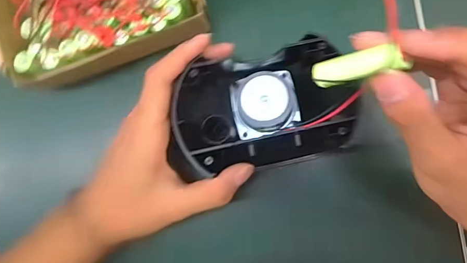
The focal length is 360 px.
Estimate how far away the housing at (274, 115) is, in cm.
27.9
